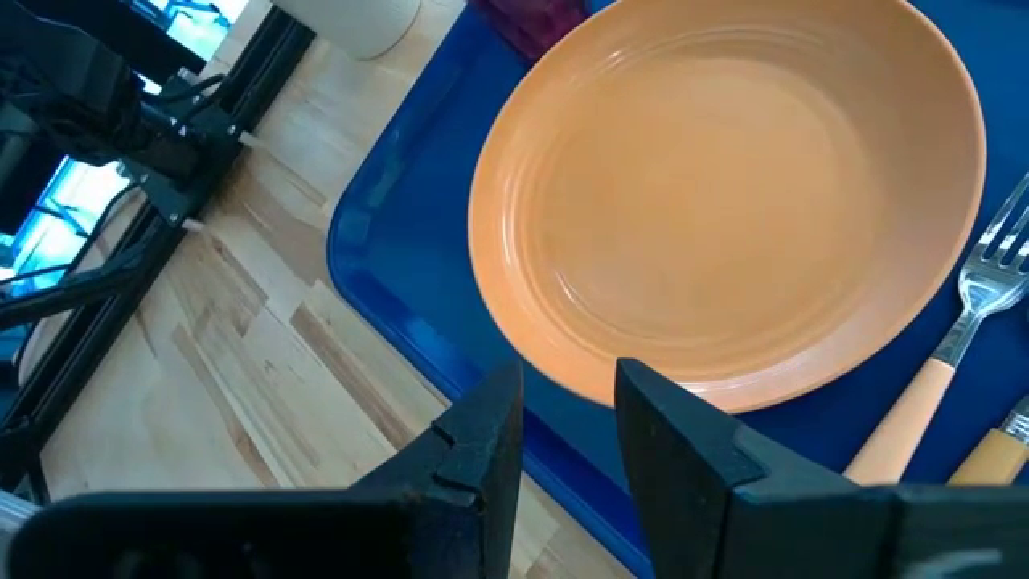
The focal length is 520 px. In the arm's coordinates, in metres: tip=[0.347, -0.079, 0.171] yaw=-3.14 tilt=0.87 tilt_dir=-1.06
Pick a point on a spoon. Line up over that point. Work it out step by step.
Spoon: at (989, 459)
Going straight down, the gripper lands at: (727, 445)
Offset right in the picture ≈ 0.097 m
Offset up in the picture ≈ -0.009 m
Picture right, in the arm's axes = (cos(yaw), sin(yaw)) = (cos(-3.14), sin(-3.14)) = (-1.000, -0.002)
Picture up, in the arm's axes = (-sin(yaw), cos(yaw)) = (0.002, -1.000)
Move = offset right · picture right + offset up · picture up = 0.097 · (-1.000, -0.002) + (-0.009) · (0.002, -1.000) = (-0.097, 0.009) m
Goal = tip + move = (0.347, -0.079) + (-0.097, 0.009) = (0.250, -0.070) m
Distance to move = √((-0.097)² + 0.009²) = 0.097 m
Lined up to begin with (within 0.02 m)? 0.097 ≥ 0.02, so no
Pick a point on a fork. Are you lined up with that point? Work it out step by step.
Fork: at (965, 298)
Going straight down, the gripper lands at: (727, 445)
Offset right in the picture ≈ 0.106 m
Offset up in the picture ≈ 0.057 m
Picture right, in the arm's axes = (cos(yaw), sin(yaw)) = (cos(-3.14), sin(-3.14)) = (-1.000, -0.002)
Picture up, in the arm's axes = (-sin(yaw), cos(yaw)) = (0.002, -1.000)
Move = offset right · picture right + offset up · picture up = 0.106 · (-1.000, -0.002) + 0.057 · (0.002, -1.000) = (-0.106, -0.057) m
Goal = tip + move = (0.347, -0.079) + (-0.106, -0.057) = (0.241, -0.136) m
Distance to move = √((-0.106)² + (-0.057)²) = 0.120 m
Lined up (within 0.02 m)? 0.120 ≥ 0.02, so no
